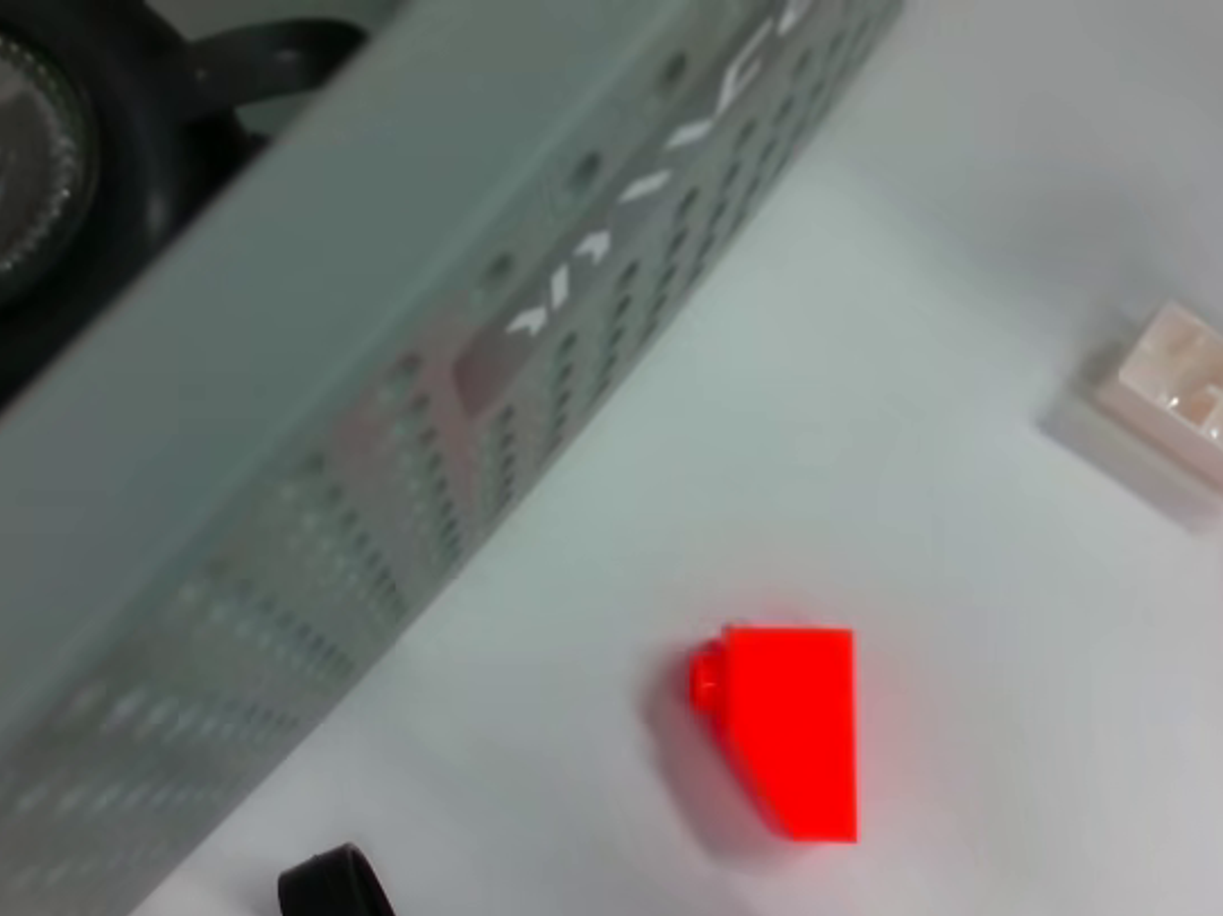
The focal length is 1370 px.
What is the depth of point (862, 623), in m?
0.220
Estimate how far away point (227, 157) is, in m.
0.185
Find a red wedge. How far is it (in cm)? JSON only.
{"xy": [787, 727], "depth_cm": 20.2}
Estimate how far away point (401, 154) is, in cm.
6.4
